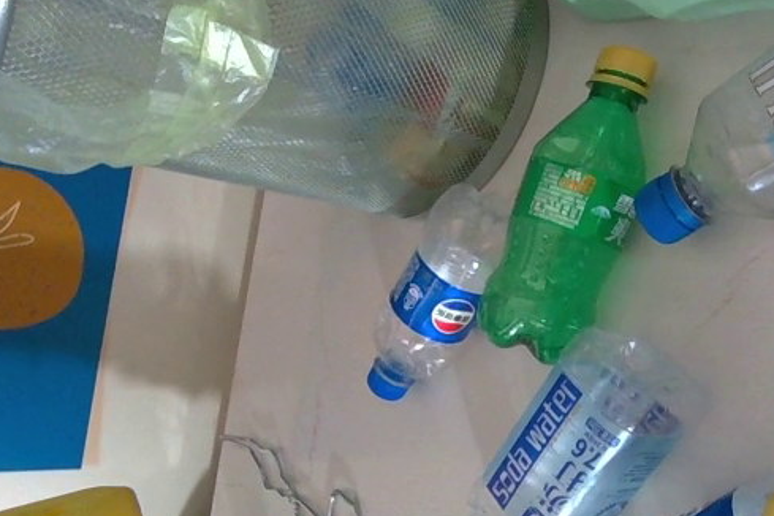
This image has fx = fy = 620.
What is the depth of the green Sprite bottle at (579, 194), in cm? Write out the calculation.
Actual size ≈ 15.5 cm
Edges: (525, 343), (633, 49)
Apparent size = √((633 − 525)² + (343 − 49)²) = 313 px
Depth = focal length × actual size ÷ apparent size = 620 × 15.5 ÷ 313 = 30.7 cm
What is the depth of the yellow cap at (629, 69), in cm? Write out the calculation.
Actual size ≈ 2.9 cm
Edges: (596, 60), (653, 77)
Apparent size = √((653 − 596)² + (77 − 60)²) = 59 px
Depth = focal length × actual size ÷ apparent size = 620 × 2.9 ÷ 59 = 30.5 cm
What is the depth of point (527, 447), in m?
0.296
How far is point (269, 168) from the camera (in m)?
0.362
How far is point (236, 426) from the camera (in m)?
0.687
